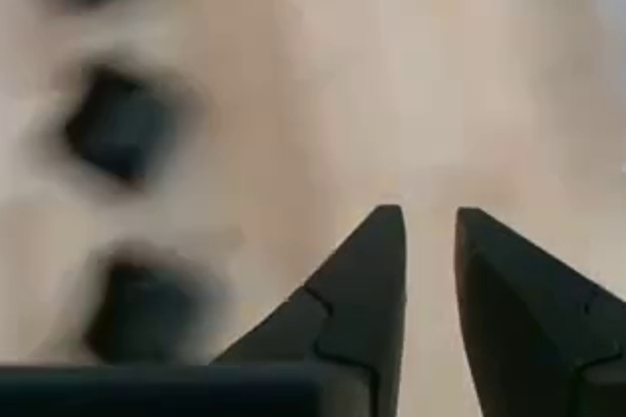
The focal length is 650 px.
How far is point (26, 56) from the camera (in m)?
0.496
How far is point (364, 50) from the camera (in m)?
0.460
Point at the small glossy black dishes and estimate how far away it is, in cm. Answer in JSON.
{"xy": [120, 128], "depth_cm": 45.8}
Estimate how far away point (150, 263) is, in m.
0.459
